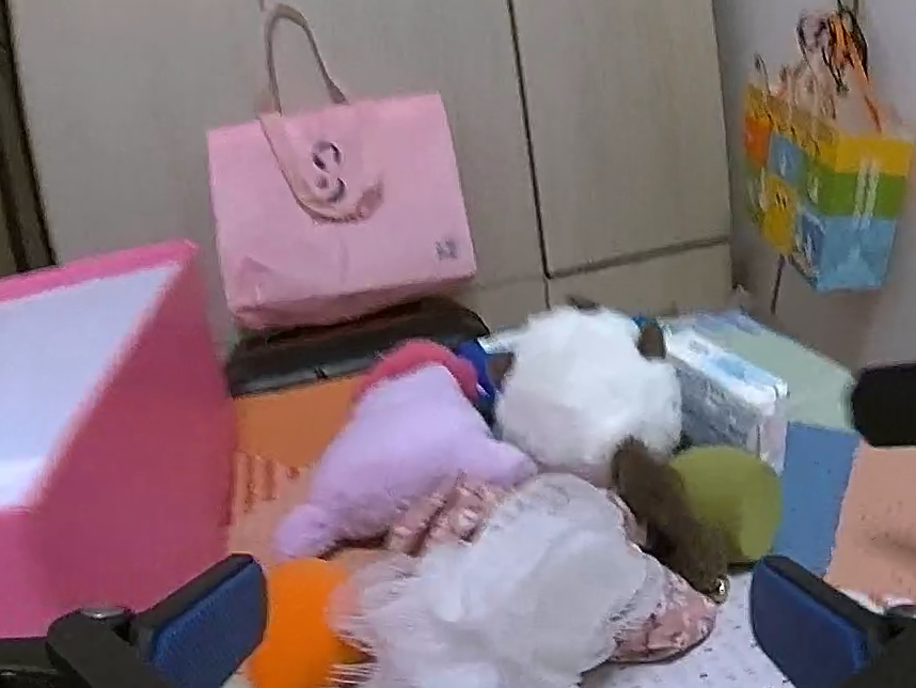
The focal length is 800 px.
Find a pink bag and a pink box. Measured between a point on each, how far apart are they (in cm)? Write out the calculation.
Pink bag: pixel (341, 217), depth: about 97.0 cm
Pink box: pixel (14, 453), depth: about 40.5 cm
Difference in the image plane: about 25.8 cm
Depth difference = 97.0 - 40.5 = 56.5 cm
Straight-line distance = sqrt(difference in the image plane^2 + depth difference^2) = sqrt(25.8^2 + 56.5^2) = 62.1 cm
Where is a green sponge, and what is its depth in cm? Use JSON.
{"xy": [732, 486], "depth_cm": 26.3}
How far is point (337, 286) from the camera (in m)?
0.96
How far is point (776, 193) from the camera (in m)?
0.98
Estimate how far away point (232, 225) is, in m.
0.94
